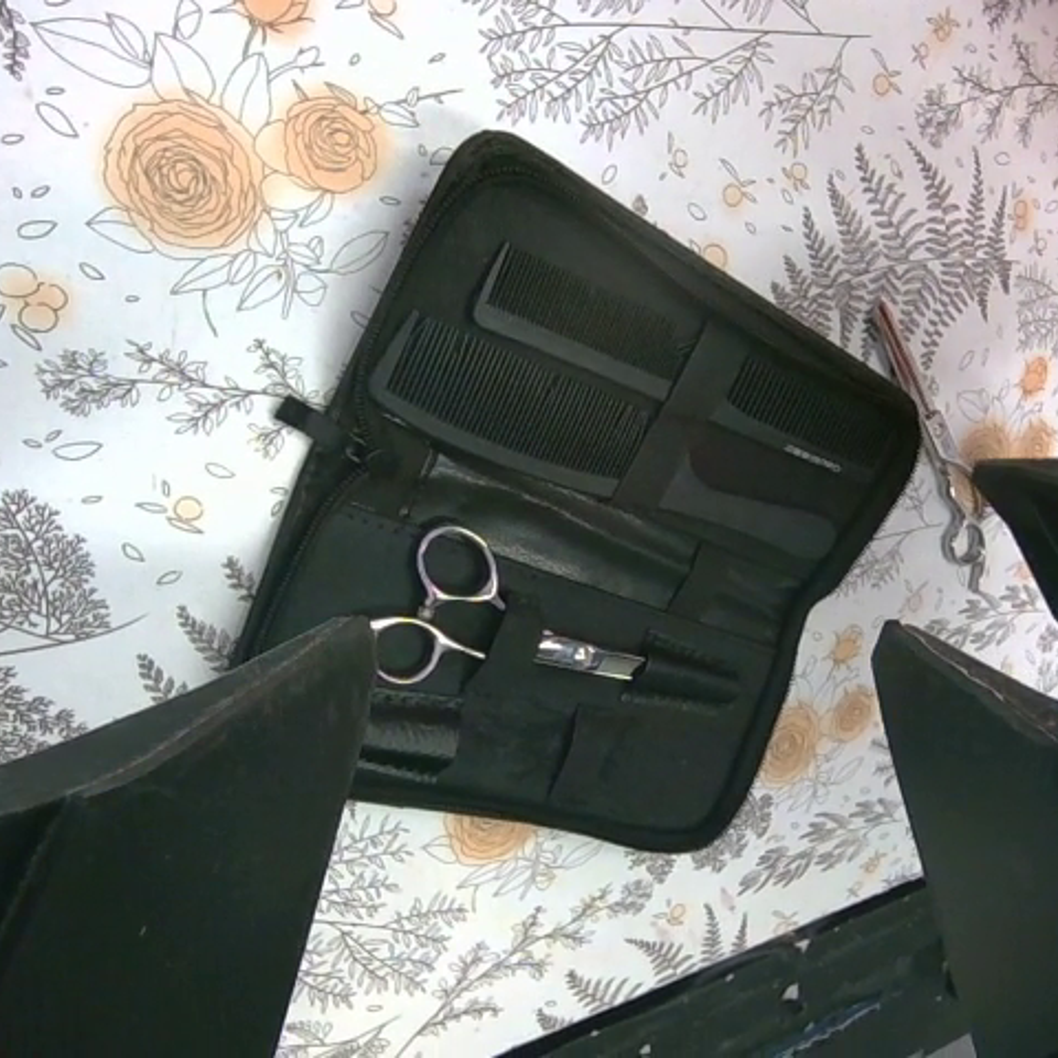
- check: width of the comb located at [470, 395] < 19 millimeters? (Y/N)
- N
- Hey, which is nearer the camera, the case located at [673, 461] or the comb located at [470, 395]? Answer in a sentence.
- Between the comb located at [470, 395] and the case located at [673, 461], the nearer to the camera turns out to be the comb.
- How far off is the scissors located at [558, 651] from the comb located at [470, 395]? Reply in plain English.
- Straight-line distance, the comb located at [470, 395] to the scissors located at [558, 651]: 100 millimeters.
